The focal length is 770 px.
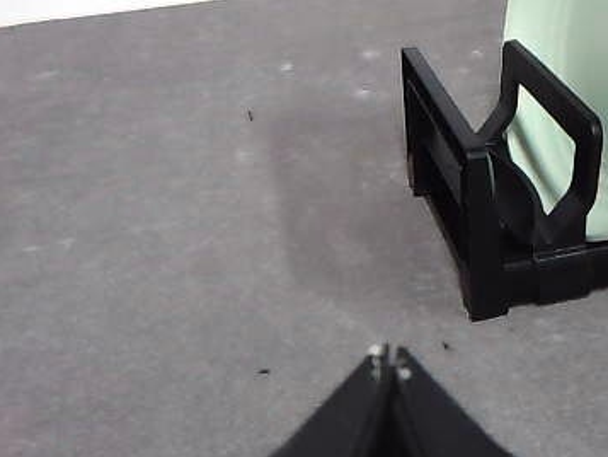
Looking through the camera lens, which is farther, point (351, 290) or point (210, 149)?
point (210, 149)

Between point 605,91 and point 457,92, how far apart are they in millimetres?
170

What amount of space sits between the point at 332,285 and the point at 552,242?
0.10 m

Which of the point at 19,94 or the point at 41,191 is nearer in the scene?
the point at 41,191

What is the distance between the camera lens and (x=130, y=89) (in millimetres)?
590

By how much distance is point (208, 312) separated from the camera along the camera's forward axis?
0.35 meters

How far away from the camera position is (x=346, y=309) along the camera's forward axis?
33.9 cm

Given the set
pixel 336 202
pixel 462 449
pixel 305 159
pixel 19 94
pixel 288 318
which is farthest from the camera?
pixel 19 94

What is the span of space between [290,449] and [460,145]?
0.699 feet

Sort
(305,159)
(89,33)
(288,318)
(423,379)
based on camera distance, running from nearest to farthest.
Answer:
(423,379) < (288,318) < (305,159) < (89,33)

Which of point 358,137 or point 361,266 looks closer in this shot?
point 361,266

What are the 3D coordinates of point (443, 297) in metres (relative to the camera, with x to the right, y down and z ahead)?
(0.061, 0.031, 0.336)

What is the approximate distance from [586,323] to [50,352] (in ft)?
0.74

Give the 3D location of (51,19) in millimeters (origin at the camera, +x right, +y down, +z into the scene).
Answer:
(-237, -199, 767)

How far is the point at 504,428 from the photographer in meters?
0.27

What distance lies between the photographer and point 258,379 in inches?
12.26

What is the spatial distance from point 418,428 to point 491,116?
12.65 inches

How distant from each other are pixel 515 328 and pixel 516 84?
0.433 ft

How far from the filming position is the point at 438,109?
1.058 feet

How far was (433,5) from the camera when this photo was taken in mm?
666

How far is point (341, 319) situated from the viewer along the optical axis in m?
0.33

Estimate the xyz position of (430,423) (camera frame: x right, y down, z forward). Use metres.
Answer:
(0.016, 0.025, 0.099)

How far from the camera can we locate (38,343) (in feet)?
1.15
